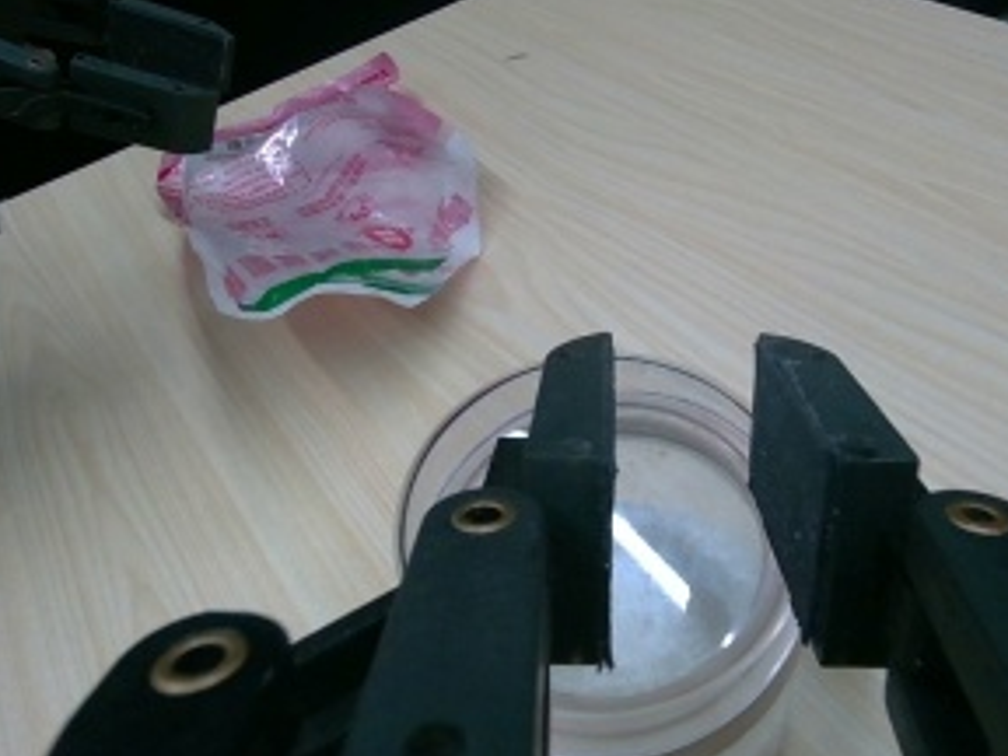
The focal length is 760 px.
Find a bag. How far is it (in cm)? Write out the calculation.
Pixel: (330, 201)
Endpoints: (203, 272), (466, 147)
Size in the image = √((466 - 203)² + (272 - 147)²) = 291 px
Physical size ≈ 13.7 cm
Distance = focal length · physical size / size in the image = 760 · 13.7 / 291 = 35.8 cm
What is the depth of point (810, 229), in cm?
35.0
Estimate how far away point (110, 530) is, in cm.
27.8
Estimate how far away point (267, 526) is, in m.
0.27
